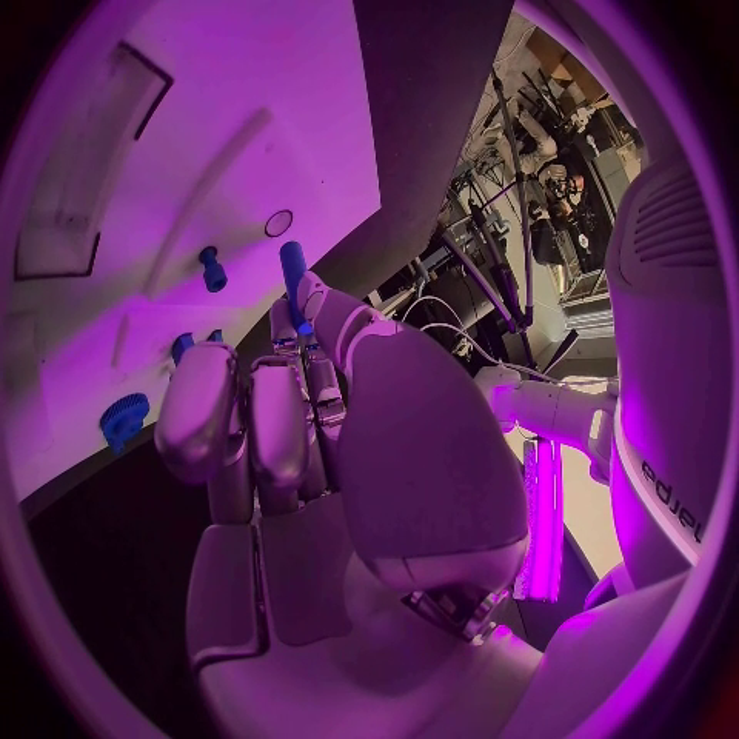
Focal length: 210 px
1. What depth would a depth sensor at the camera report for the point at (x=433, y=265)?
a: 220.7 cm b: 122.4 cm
b
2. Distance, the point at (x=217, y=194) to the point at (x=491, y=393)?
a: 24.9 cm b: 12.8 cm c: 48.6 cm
c
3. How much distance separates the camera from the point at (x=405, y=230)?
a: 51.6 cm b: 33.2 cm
b
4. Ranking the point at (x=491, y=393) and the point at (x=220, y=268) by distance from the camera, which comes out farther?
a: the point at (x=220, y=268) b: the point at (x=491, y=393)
b
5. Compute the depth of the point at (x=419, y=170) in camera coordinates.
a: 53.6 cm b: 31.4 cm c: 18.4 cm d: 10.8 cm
c
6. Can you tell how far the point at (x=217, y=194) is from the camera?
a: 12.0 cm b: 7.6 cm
b
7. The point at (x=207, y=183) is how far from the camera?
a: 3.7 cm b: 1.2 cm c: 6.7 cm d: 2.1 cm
c
